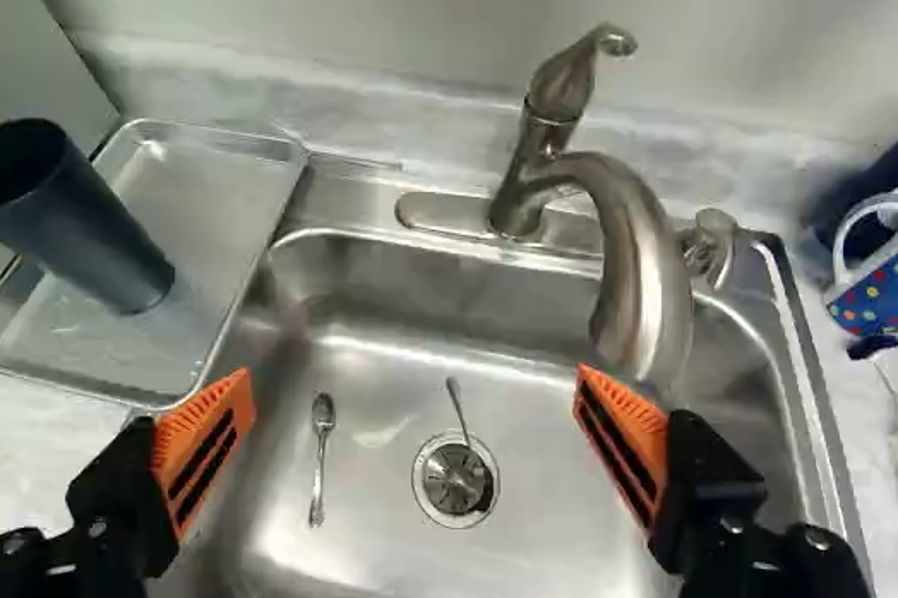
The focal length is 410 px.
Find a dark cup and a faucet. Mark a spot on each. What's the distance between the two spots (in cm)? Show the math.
Dark cup: pixel (60, 216), depth ≈ 28.5 cm
Faucet: pixel (643, 257), depth ≈ 20.7 cm
Difference across the image ≈ 36.5 cm
Depth difference = 28.5 - 20.7 = 7.8 cm
Straight-line distance = √(difference across the image² + depth difference²) = √(36.5² + 7.8²) = 37.3 cm
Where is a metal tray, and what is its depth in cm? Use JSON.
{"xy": [215, 163], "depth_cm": 49.9}
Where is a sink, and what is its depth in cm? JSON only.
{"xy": [376, 568], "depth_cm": 48.1}
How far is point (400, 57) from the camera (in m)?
0.433
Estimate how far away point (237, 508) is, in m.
0.479
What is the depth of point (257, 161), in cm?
49.8
